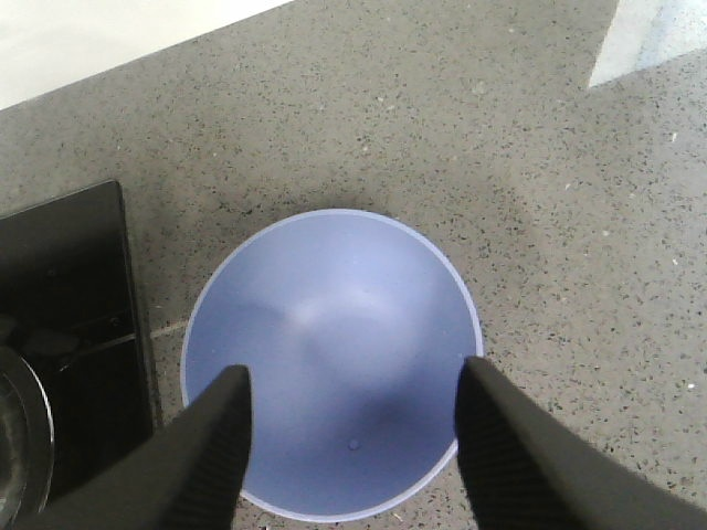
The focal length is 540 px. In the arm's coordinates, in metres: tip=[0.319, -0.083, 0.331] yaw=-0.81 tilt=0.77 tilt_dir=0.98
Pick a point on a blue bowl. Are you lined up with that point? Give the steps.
Blue bowl: at (347, 314)
Going straight down, the gripper lands at: (430, 440)
Error right in the image ~ -0.049 m
Error up in the image ~ 0.078 m
Image right, in the arm's axes = (cos(yaw), sin(yaw)) = (cos(-0.81), sin(-0.81)) = (0.689, -0.724)
Image up, in the arm's axes = (-sin(yaw), cos(yaw)) = (0.724, 0.689)
Move = error right * image right + error up * image up = -0.049 * (0.689, -0.724) + 0.078 * (0.724, 0.689) = (0.023, 0.089) m
New position = tip + move = (0.319, -0.083) + (0.023, 0.089) = (0.342, 0.006) m
Length of the move = sqrt(0.023**2 + 0.089**2) = 0.092 m
Lined up (within 0.02 m)? 0.092 >= 0.02, so no
